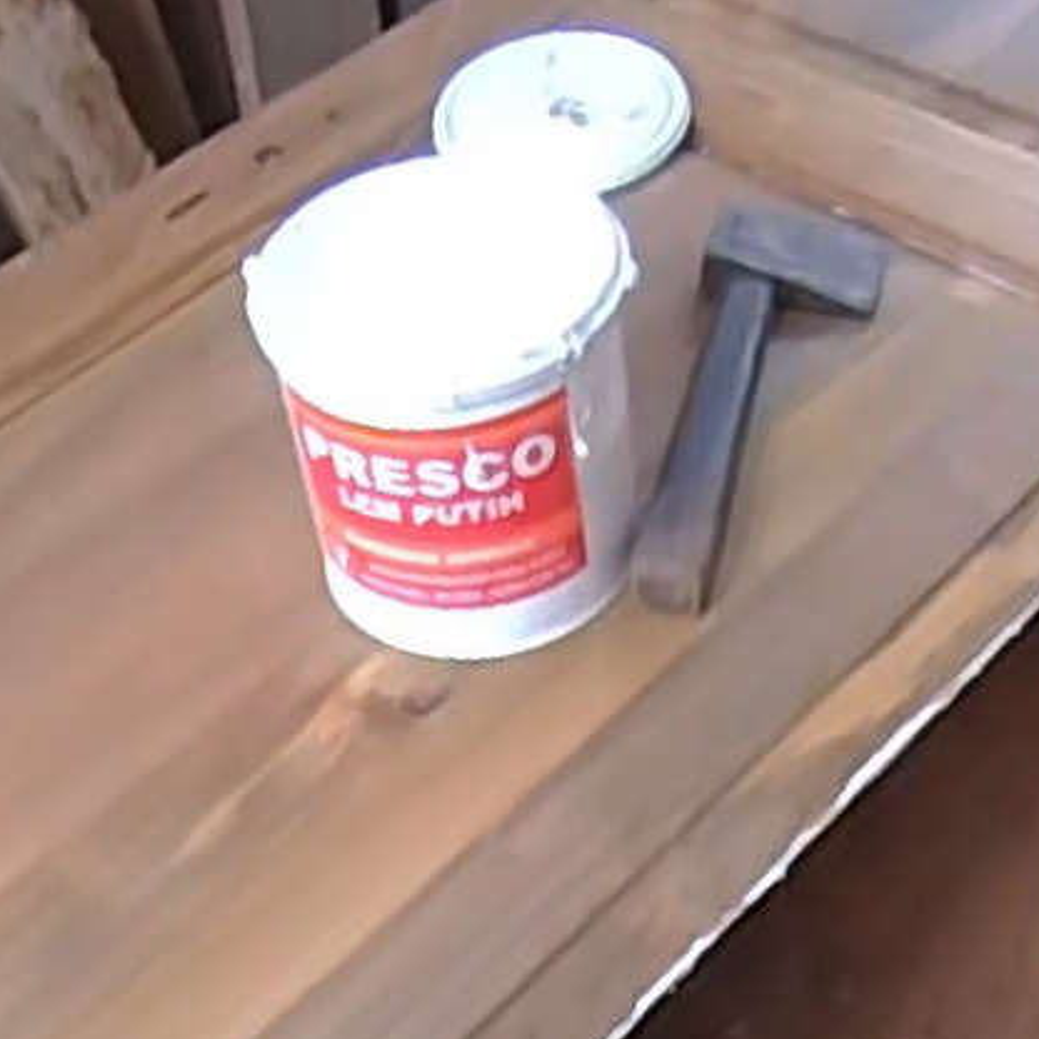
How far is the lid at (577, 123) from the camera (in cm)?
129.4
